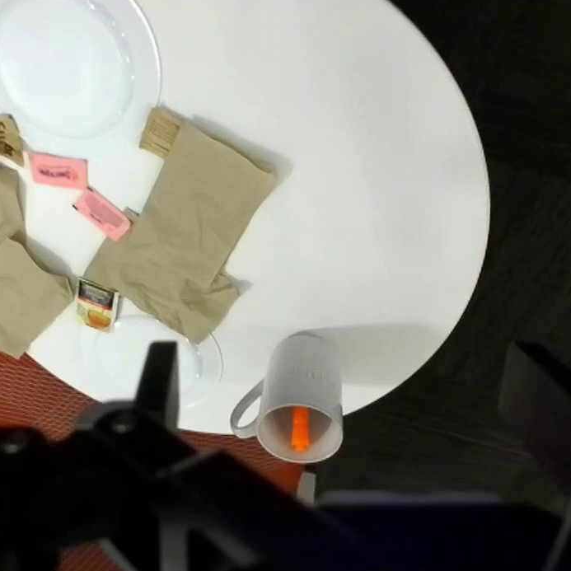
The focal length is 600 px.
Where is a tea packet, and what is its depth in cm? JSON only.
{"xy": [96, 306], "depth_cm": 72.1}
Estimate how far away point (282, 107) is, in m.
0.570
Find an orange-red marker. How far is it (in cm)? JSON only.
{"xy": [300, 428], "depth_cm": 66.3}
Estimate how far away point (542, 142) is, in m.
1.253
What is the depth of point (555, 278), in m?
1.427
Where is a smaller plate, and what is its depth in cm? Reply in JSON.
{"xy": [211, 368], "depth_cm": 75.6}
